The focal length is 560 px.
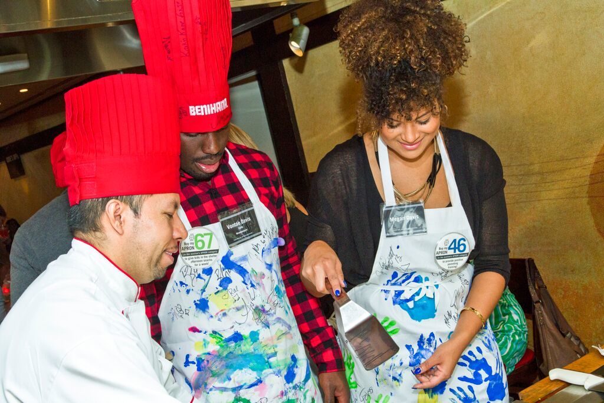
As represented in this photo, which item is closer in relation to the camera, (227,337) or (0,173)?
(227,337)

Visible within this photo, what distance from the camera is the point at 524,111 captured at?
83.0 inches

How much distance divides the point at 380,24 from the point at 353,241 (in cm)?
57

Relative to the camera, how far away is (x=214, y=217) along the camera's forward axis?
147 centimetres

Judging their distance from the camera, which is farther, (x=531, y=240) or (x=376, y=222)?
(x=531, y=240)

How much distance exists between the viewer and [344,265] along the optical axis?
154 cm

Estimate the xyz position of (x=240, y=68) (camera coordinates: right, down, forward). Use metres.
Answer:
(-0.35, -0.76, 3.22)

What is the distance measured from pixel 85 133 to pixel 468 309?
3.28 ft

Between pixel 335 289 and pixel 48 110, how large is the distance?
3.85 meters

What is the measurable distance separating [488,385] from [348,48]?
0.91 metres

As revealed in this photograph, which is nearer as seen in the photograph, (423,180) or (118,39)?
(423,180)

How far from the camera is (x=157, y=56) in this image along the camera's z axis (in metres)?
1.36

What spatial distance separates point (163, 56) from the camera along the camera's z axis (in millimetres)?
1354

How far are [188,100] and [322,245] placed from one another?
1.65 feet

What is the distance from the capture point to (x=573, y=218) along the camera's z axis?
2.04 metres

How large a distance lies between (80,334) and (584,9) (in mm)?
1841

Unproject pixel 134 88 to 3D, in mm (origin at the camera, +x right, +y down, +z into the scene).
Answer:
(-325, -220, 1095)

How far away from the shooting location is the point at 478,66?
2.21m

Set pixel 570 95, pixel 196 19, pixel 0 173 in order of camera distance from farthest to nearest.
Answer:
pixel 0 173 → pixel 570 95 → pixel 196 19

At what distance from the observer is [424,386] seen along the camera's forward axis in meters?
1.35

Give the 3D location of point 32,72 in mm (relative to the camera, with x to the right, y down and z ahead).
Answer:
(-960, -459, 2010)

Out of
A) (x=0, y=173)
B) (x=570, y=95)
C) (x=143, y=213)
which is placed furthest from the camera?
(x=0, y=173)

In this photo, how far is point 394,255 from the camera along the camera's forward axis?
1493 millimetres
